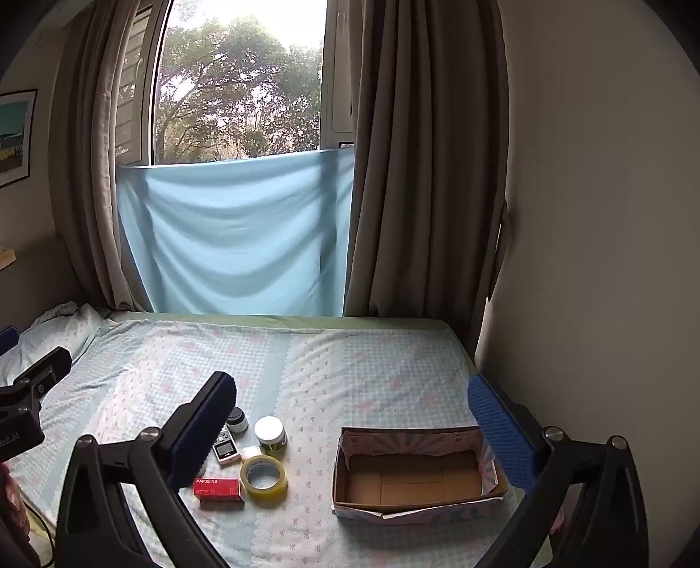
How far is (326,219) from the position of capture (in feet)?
3.637

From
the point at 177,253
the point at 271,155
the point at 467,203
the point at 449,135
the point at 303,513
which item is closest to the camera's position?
the point at 303,513

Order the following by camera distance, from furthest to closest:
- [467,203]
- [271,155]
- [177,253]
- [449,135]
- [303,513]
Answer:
[177,253] > [271,155] > [467,203] > [449,135] > [303,513]

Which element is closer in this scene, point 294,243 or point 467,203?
point 467,203

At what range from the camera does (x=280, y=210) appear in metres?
1.084

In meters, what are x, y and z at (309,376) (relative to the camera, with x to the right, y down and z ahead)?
(-0.116, 0.263, 0.748)

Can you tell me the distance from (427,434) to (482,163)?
0.837 meters

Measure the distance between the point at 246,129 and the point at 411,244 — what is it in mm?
830

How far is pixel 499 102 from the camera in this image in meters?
0.671

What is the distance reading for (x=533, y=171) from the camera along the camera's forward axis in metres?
0.657

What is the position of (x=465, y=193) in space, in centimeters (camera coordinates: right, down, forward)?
(40.6, -32.5, 87.0)

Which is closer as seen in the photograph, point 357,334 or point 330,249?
point 357,334

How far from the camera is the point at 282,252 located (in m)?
1.156

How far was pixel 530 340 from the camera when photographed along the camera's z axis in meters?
0.706

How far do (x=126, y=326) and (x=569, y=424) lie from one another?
1.574 m

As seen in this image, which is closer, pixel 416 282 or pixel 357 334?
pixel 357 334

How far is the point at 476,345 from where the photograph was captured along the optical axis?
3.452 ft

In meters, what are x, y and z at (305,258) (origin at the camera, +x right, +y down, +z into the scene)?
(-0.192, -0.112, 1.174)

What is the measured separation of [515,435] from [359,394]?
0.667 meters

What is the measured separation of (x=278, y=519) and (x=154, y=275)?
128.8 cm

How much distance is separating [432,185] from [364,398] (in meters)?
0.720

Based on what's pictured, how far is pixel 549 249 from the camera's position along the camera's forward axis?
0.626 m

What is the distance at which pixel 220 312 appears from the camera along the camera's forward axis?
125.0 centimetres
